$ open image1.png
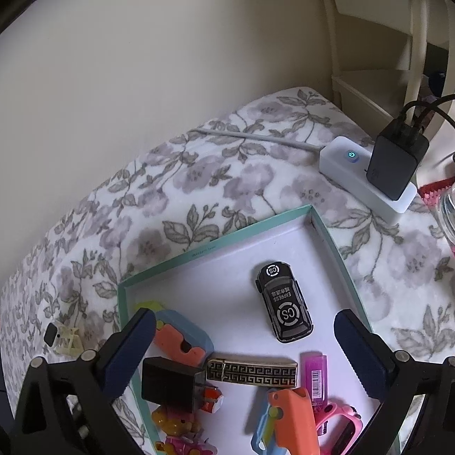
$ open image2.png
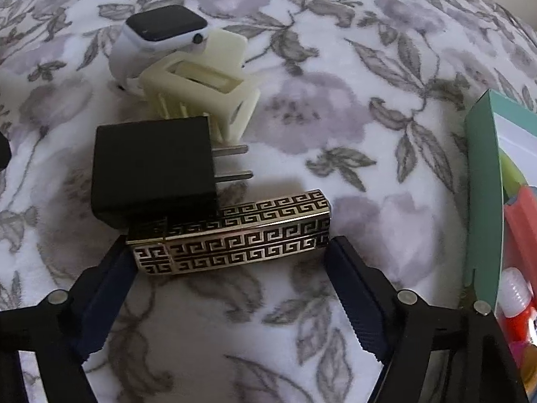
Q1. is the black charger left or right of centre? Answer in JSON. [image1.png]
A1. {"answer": "right"}

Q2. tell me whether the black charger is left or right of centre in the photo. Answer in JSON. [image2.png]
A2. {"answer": "left"}

